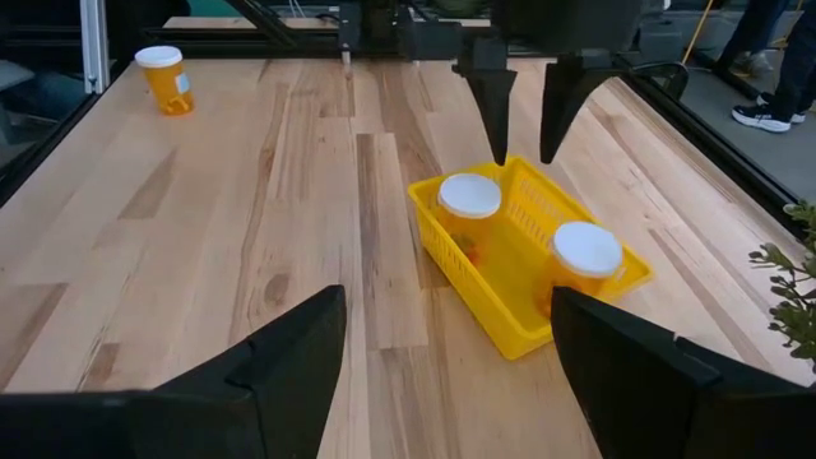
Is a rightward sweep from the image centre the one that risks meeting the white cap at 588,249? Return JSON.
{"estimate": "yes"}

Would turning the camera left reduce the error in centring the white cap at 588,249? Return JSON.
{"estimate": "no"}

